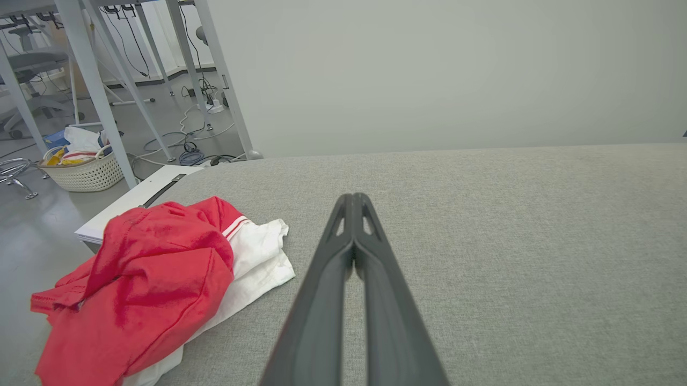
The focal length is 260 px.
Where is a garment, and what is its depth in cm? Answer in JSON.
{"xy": [127, 307], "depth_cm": 18.4}
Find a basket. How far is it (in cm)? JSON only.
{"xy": [89, 176], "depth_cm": 103.3}
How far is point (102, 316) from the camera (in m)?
0.173
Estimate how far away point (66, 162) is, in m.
1.015
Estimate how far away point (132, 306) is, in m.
0.186
